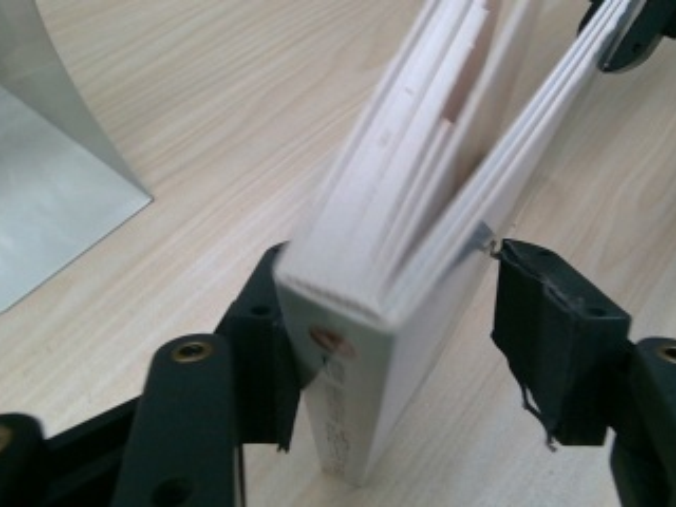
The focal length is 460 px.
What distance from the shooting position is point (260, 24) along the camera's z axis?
0.313 meters

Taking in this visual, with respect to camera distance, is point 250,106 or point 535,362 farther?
point 250,106

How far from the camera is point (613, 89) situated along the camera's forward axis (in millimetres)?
275

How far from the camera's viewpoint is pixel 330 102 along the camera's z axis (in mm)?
268

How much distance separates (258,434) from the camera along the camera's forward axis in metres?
0.083

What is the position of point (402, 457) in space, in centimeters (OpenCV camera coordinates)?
(2.3, 7.3, 16.2)

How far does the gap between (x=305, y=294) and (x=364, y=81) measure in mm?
241

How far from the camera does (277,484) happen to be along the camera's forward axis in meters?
0.158

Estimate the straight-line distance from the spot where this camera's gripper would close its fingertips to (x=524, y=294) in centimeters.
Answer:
3.1

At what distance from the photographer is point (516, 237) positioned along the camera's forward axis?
0.215 meters

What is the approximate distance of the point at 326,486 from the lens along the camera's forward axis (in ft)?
0.517

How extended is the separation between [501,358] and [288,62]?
0.218 m

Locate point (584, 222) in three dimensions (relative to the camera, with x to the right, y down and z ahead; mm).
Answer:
(122, -15, 219)

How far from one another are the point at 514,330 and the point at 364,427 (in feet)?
0.121

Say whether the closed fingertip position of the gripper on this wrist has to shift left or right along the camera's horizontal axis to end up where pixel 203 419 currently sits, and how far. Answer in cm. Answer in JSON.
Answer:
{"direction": "left", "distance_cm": 3.4}

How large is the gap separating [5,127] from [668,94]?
1.272 ft

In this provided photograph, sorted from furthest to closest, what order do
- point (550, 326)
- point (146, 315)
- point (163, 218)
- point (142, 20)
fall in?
point (142, 20) → point (163, 218) → point (146, 315) → point (550, 326)

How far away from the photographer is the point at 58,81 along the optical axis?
204 millimetres

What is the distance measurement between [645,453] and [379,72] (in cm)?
26.2

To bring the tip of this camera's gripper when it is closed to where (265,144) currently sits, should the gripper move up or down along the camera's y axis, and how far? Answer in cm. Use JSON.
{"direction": "up", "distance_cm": 6.6}

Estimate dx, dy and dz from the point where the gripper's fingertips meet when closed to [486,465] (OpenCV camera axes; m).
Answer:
(0.036, 0.068, 0.047)

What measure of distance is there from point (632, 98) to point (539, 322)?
262 millimetres

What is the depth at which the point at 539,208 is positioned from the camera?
0.224 m

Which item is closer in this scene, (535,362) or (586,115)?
(535,362)

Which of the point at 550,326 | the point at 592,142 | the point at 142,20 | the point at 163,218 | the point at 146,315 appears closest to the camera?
the point at 550,326

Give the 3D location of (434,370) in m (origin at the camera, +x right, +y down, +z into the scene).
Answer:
(0.038, 0.046, 0.179)
